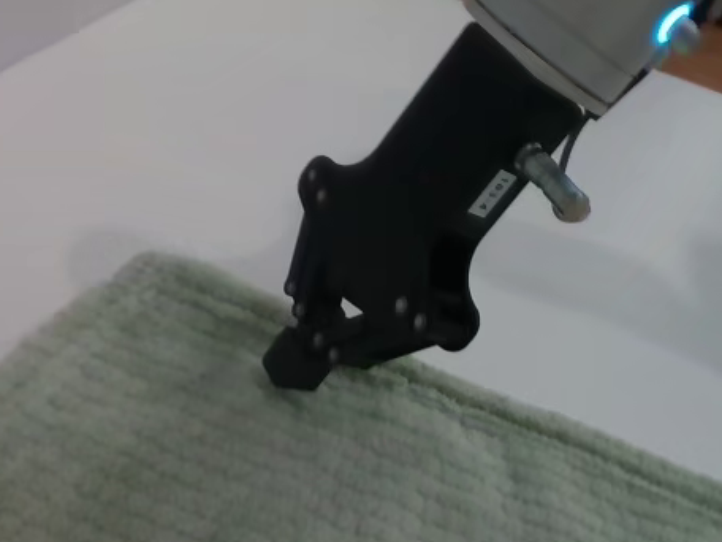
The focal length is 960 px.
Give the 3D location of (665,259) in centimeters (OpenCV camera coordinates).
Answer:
(16.2, -0.6, 51.1)

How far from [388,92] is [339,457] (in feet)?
1.005

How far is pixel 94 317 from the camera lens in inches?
14.63

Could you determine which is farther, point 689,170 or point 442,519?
point 689,170

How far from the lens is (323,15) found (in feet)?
2.155

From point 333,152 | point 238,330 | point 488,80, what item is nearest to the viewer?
point 488,80

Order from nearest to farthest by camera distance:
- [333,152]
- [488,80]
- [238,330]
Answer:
1. [488,80]
2. [238,330]
3. [333,152]

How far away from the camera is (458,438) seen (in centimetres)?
35.9

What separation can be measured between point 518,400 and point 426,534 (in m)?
0.094

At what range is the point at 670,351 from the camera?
0.446 meters

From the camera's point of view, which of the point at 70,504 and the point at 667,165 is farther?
the point at 667,165

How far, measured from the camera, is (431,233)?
0.311 meters

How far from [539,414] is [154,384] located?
147 millimetres

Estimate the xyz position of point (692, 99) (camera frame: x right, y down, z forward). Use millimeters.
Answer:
(236, -122, 688)

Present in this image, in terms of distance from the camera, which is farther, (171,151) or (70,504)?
(171,151)

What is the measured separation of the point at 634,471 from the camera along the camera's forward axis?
0.360m

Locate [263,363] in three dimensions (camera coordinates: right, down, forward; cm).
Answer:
(-3.7, 3.5, 36.5)

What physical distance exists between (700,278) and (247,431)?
10.88 inches

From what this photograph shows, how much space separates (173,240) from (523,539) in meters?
0.203

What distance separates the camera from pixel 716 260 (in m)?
0.521

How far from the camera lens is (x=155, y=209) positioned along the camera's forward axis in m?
0.445

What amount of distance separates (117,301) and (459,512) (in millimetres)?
155

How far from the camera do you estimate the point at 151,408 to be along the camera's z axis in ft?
1.121
